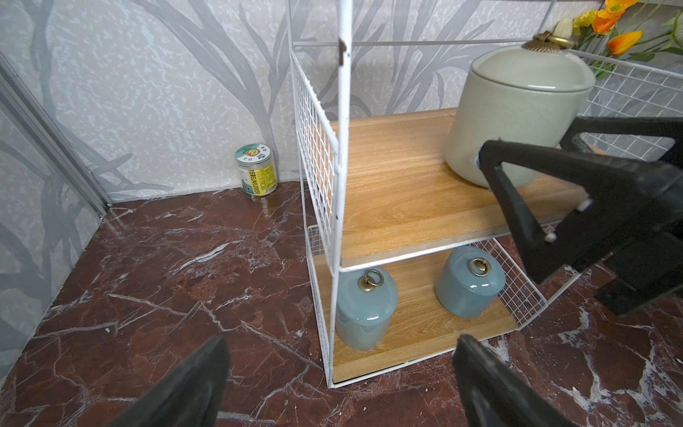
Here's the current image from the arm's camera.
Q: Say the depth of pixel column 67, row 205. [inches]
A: 19 inches.
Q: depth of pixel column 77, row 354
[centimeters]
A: 33 centimeters.
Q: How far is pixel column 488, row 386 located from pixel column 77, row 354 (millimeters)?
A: 497 millimeters.
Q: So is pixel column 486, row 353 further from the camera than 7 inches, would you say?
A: No.
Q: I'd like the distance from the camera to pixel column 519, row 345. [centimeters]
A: 36 centimeters.
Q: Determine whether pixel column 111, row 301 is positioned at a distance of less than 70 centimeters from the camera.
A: Yes.
